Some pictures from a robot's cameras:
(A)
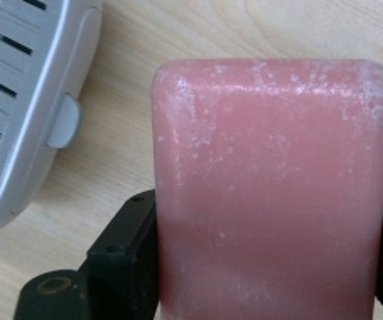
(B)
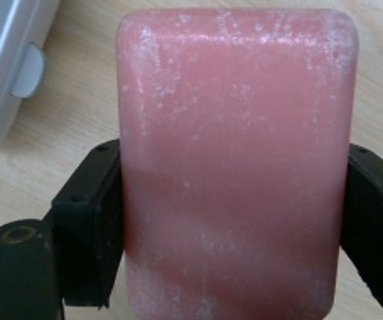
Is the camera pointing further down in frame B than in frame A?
yes
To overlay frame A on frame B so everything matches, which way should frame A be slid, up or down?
up
